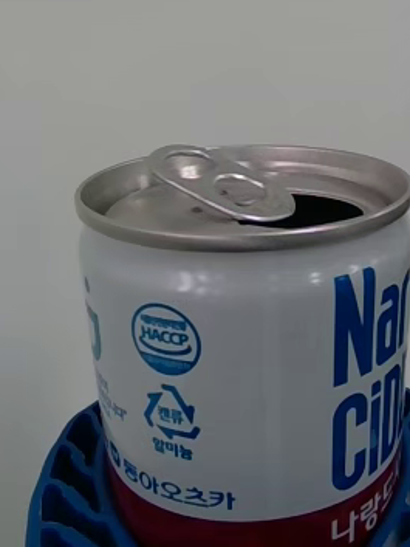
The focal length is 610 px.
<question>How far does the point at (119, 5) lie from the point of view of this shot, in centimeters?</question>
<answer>20.5</answer>
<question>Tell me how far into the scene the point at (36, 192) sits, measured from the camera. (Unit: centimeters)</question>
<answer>21.5</answer>
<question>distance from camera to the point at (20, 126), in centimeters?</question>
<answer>20.3</answer>
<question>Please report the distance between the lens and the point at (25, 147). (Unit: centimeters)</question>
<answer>20.6</answer>
